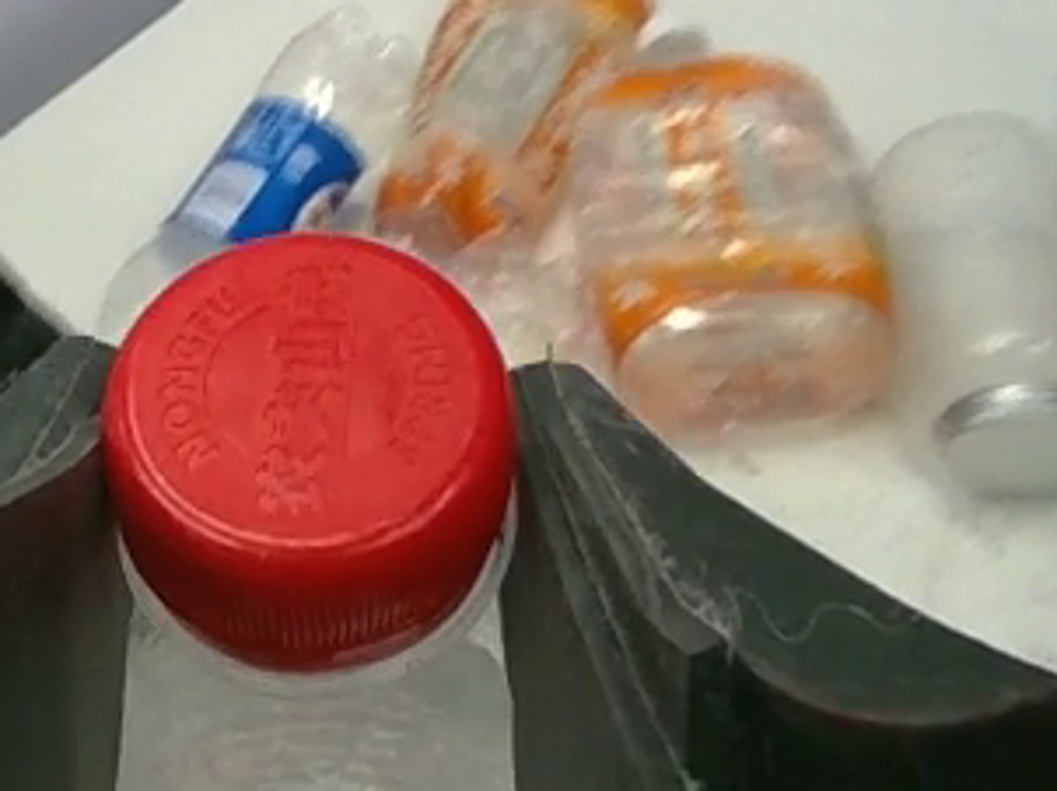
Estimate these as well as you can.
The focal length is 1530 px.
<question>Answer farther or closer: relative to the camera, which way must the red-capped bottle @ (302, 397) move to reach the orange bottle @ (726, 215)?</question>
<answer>farther</answer>
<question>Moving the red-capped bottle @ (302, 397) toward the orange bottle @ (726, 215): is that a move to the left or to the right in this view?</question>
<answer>right</answer>
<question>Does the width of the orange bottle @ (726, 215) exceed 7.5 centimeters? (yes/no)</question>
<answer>yes</answer>
